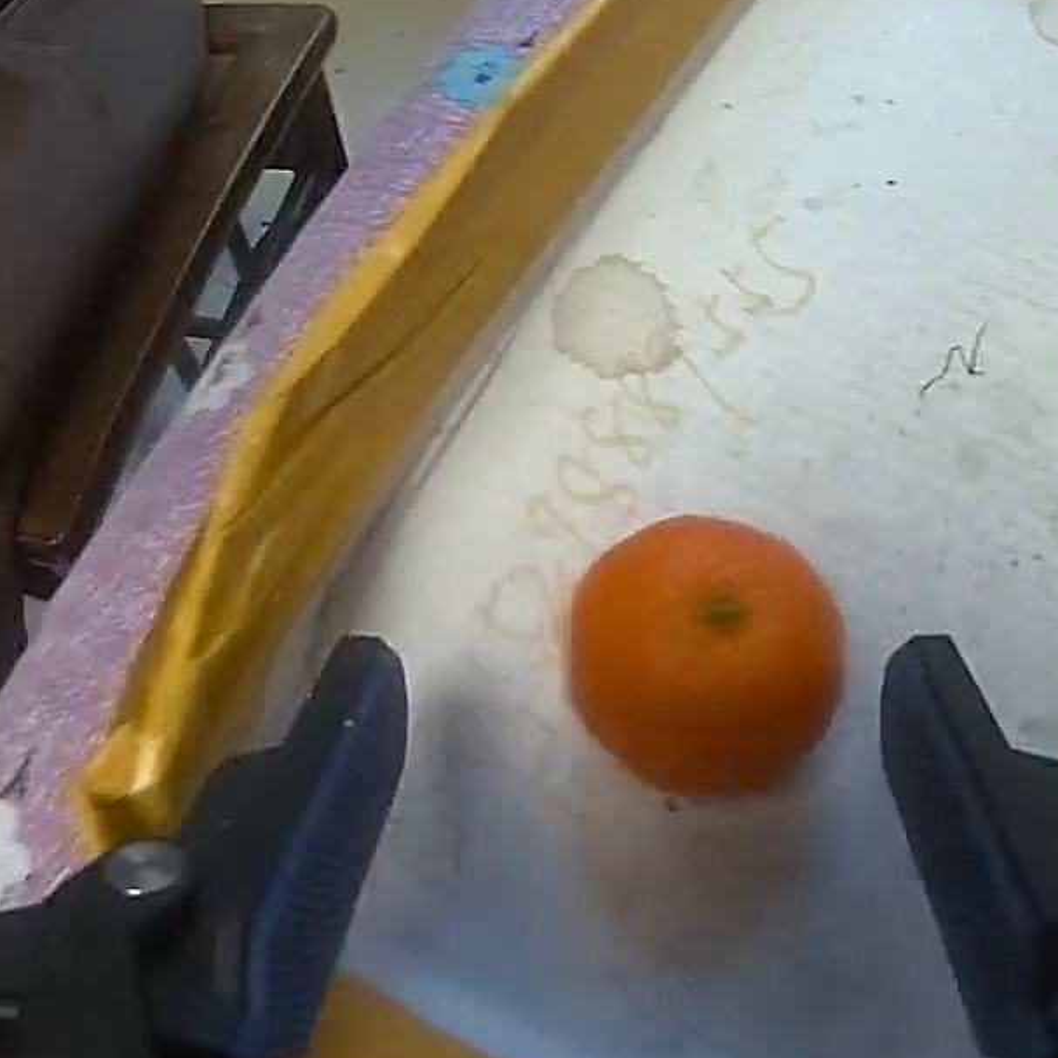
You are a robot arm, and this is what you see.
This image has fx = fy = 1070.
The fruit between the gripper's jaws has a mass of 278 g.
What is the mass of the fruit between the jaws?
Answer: The fruit has a mass of 278 g.
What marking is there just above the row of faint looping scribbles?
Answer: A round brownish stain with a jagged edge
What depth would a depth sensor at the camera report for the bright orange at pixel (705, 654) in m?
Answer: 0.119
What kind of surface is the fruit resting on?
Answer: It is resting on a flat, whitish surface with stains and scribbles on it.
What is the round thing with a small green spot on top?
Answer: It is an orange citrus fruit, like a mandarin.
